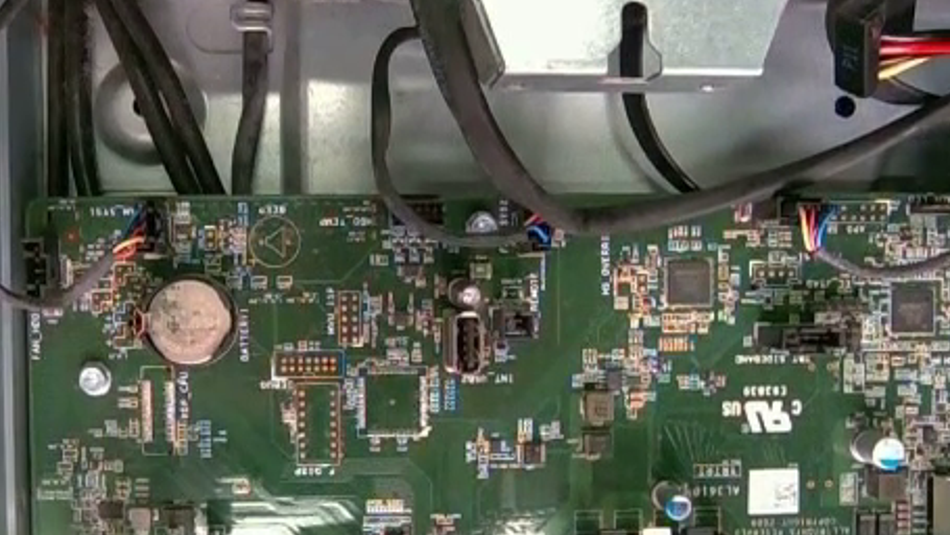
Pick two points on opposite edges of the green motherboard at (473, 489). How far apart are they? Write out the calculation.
Physical size ~ 22.7 cm
Opposite edges: (32, 485), (934, 494)
Size in the image = sqrt((934 - 32)**2 + (494 - 485)**2) = 902 px
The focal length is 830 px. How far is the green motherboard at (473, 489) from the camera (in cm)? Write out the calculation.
Distance = focal length * physical size / size in the image = 830 * 22.7 / 902 = 20.9 cm
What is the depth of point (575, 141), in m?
0.216
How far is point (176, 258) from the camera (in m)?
0.200
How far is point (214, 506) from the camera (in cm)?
20.3
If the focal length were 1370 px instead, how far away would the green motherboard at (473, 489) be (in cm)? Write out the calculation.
Distance = focal length * physical size / size in the image = 1370 * 22.7 / 902 = 34.5 cm
